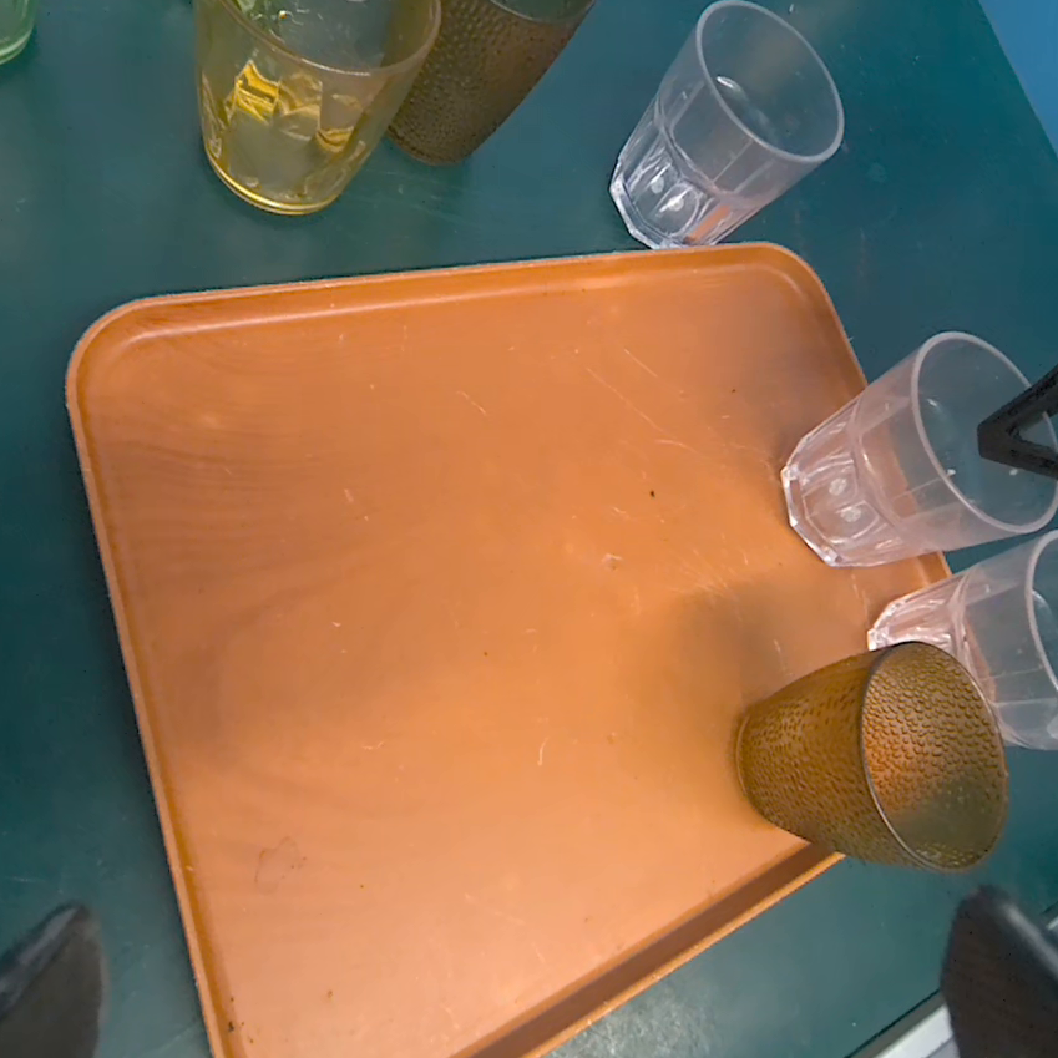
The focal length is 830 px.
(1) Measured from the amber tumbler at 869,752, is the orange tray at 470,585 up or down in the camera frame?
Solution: Up
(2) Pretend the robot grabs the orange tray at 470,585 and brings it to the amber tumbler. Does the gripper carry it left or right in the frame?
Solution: Right
